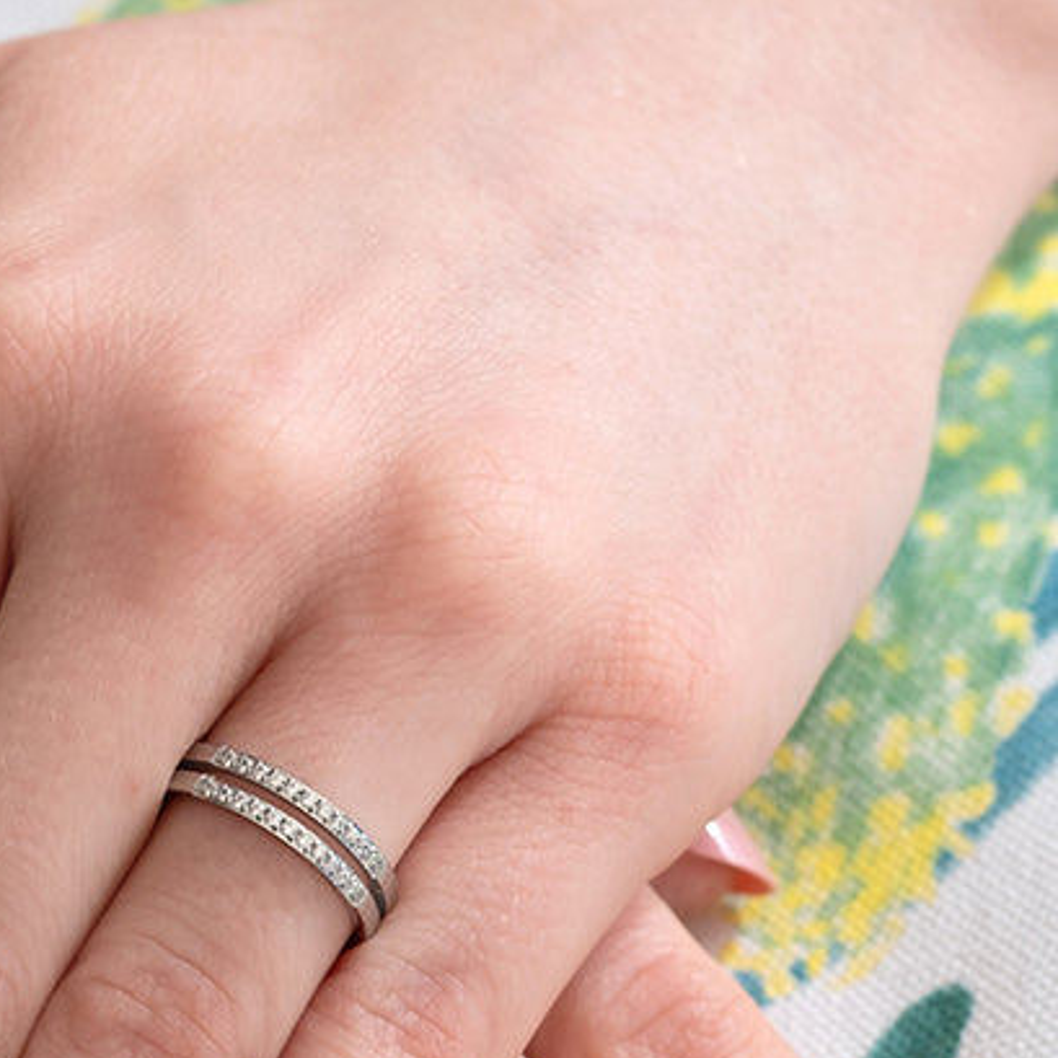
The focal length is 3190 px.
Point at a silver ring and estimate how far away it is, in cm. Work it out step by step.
Pixel: (298, 829)
Endpoints: (192, 748), (397, 898)
Span in the image = sqrt((397 - 192)**2 + (898 - 748)**2) = 254 px
Real span ~ 1.9 cm
Distance from the camera = focal length * real span / span in the image = 3190 * 1.9 / 254 = 23.9 cm
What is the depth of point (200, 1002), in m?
0.24
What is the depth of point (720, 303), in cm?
27.1
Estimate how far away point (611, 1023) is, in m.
0.26
